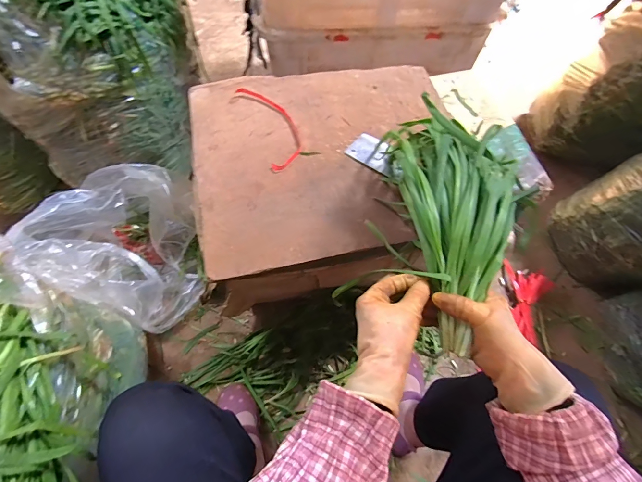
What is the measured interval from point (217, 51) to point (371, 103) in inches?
38.59

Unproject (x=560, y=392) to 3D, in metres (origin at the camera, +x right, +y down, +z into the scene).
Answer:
(0.247, 0.158, 0.365)

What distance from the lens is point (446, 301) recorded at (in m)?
0.405

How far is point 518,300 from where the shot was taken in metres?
0.931

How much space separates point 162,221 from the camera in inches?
32.40

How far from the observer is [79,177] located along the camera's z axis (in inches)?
32.99

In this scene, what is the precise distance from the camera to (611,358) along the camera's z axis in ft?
2.682

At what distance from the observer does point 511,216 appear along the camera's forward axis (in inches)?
17.63

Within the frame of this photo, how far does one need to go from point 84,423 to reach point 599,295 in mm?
1186

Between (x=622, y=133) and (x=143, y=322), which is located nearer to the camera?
(x=143, y=322)

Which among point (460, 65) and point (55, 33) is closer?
point (55, 33)

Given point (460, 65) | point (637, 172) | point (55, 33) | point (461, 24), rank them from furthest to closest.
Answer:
point (460, 65) > point (461, 24) > point (637, 172) > point (55, 33)

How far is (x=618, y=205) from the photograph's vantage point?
0.818 metres

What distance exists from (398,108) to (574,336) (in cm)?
72.1

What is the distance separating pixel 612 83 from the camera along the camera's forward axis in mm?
902

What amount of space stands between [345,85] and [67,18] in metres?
0.521

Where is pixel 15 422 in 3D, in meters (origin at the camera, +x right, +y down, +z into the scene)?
(-0.340, 0.201, 0.362)

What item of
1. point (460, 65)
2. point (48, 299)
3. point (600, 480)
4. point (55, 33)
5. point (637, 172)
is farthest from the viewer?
point (460, 65)

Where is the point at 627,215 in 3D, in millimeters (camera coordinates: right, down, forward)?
(673, -54, 801)

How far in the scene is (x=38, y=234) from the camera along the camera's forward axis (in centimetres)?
76.4

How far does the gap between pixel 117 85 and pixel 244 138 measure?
280 mm

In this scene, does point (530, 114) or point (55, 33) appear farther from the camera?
point (530, 114)

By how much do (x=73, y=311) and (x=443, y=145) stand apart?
0.641 meters
